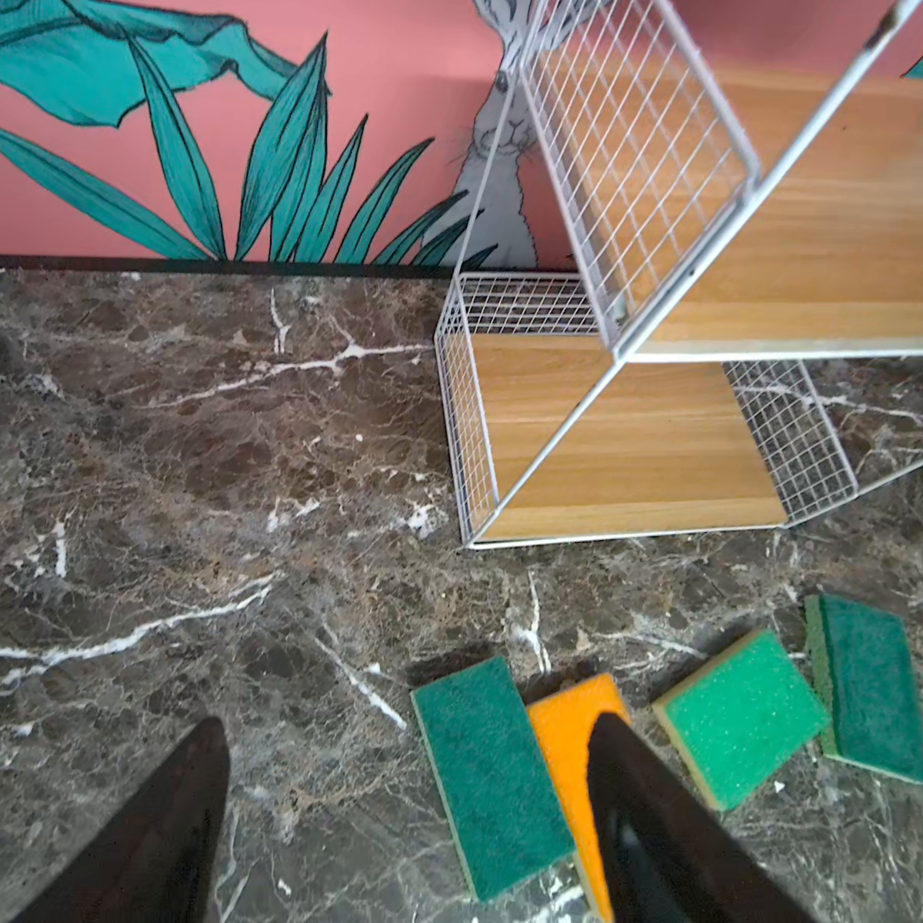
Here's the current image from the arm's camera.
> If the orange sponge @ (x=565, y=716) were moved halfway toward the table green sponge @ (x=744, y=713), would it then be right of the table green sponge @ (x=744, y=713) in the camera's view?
no
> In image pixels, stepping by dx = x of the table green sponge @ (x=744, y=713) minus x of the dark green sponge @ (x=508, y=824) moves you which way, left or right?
right
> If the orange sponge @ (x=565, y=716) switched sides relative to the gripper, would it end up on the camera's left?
yes
